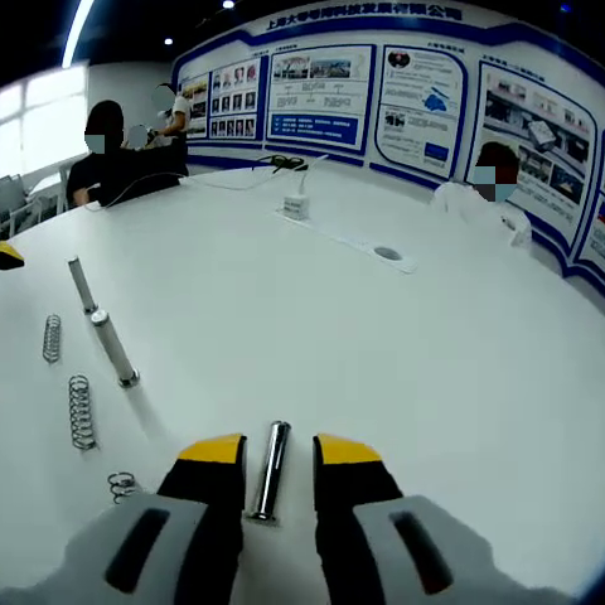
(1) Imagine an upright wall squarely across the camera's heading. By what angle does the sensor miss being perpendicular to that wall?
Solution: 54 deg
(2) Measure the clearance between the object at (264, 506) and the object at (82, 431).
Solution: 9.8 cm
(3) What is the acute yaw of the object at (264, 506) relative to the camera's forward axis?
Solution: 1 deg
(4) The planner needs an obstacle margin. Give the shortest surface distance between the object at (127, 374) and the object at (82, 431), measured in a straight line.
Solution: 2.4 cm
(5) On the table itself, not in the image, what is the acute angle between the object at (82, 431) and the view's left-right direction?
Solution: 58 deg
